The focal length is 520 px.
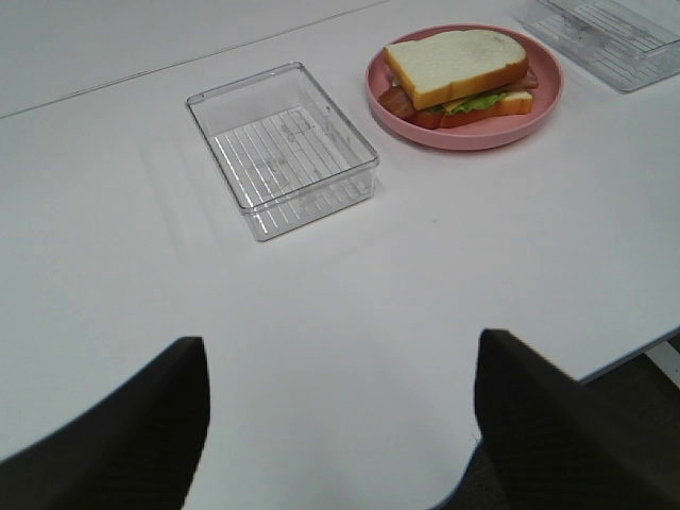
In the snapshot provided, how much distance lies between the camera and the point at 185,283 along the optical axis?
0.451 meters

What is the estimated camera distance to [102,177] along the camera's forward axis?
550 mm

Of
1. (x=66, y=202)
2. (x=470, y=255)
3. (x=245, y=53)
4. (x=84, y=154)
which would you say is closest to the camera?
(x=470, y=255)

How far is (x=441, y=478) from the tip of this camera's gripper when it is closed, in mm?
255

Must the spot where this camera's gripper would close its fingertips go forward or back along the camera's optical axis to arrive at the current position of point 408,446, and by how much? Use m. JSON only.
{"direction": "forward", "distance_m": 0.227}

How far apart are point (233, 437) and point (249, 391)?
0.108 feet

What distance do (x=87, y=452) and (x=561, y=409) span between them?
71 millimetres

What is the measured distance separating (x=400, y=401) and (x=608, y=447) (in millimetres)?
310

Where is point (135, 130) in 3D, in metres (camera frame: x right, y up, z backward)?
(-0.230, 0.115, -0.600)

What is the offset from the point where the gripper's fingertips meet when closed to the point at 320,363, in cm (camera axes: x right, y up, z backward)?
(-1.3, -6.7, -27.1)

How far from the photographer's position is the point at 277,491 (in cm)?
33.6

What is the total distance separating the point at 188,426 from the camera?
105 mm

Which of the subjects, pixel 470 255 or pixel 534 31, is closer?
pixel 470 255

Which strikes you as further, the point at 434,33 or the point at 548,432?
the point at 434,33

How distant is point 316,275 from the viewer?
1.465 ft

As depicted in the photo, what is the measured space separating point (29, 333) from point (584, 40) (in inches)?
24.93

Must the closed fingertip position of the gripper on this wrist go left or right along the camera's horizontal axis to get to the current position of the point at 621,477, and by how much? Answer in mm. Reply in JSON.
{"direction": "right", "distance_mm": 35}

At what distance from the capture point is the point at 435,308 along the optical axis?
1.366 ft

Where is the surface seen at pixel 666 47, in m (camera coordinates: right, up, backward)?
(0.358, 0.201, -0.576)

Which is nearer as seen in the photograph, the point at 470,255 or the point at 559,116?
the point at 470,255

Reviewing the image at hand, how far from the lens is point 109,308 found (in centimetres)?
43.9

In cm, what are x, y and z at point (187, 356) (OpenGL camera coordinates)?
(-3.0, -2.5, -10.5)

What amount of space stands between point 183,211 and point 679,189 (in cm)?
46.1

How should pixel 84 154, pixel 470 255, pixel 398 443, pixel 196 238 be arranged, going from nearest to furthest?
pixel 398 443 → pixel 470 255 → pixel 196 238 → pixel 84 154

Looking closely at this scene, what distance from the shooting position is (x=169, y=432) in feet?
0.314

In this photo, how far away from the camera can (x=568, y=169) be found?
50.8 centimetres

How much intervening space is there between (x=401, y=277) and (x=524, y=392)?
1.131 feet
